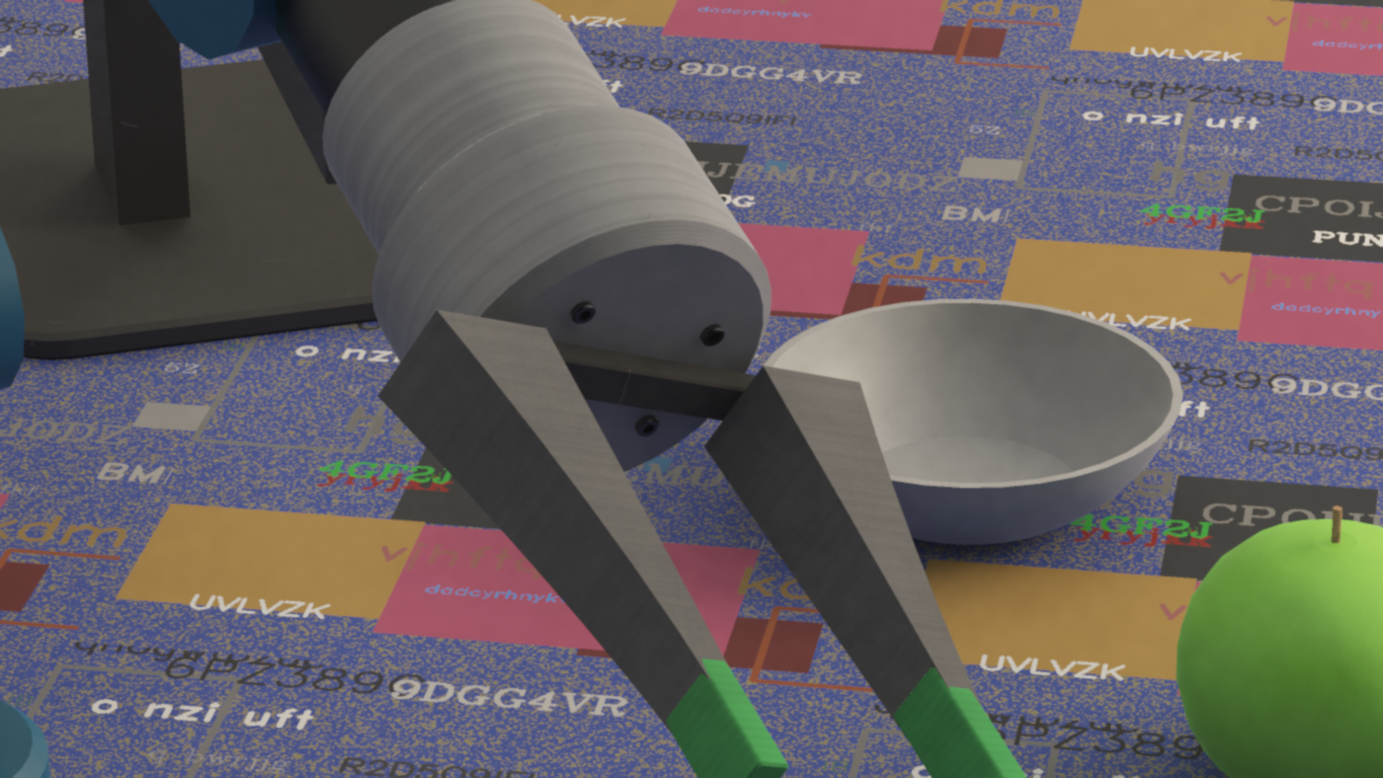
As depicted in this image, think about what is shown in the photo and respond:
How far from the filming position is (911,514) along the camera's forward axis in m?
1.417

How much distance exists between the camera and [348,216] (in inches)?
64.95

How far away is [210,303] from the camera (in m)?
1.587

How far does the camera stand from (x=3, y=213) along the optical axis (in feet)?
5.431

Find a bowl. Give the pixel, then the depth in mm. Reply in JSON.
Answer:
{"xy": [997, 410], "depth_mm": 1509}

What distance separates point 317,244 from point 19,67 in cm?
22.6

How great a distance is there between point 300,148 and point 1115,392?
0.358 metres

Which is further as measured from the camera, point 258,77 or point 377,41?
point 258,77

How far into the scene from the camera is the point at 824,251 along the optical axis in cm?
164.4

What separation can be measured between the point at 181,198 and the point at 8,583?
24.8 cm

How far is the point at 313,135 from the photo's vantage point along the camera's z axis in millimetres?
1382

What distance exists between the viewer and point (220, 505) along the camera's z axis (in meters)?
1.478

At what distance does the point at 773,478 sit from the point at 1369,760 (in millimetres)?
379

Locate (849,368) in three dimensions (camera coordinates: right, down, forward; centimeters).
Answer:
(5.0, -0.6, 150.4)

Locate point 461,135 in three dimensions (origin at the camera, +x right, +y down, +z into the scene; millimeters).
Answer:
(-45, -50, 940)

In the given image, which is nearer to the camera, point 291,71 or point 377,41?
point 377,41

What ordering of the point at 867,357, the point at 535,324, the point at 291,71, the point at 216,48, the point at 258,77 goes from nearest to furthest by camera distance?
the point at 535,324 → the point at 216,48 → the point at 291,71 → the point at 867,357 → the point at 258,77

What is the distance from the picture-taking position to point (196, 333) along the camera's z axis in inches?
62.16
